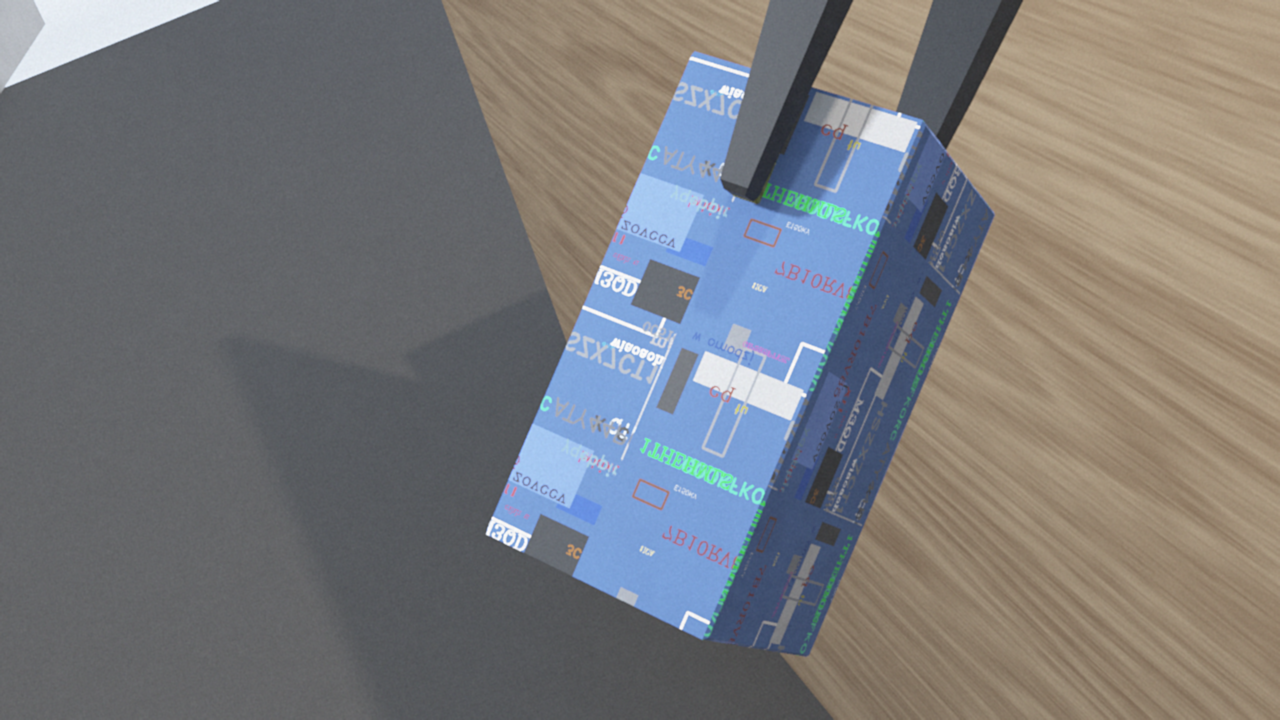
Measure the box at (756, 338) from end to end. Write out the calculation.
True size ≈ 12.3 cm
Edges: (641, 608), (858, 101)
Size in the image = √((858 − 641)² + (608 − 101)²) = 551 px
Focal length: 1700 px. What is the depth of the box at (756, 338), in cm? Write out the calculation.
Depth = focal length × true size ÷ size in the image = 1700 × 12.3 ÷ 551 = 37.9 cm
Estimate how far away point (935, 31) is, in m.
0.453
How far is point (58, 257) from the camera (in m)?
3.532
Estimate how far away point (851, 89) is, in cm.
98.0
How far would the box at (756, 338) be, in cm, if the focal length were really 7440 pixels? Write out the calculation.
Depth = focal length × true size ÷ size in the image = 7440 × 12.3 ÷ 551 = 166.1 cm
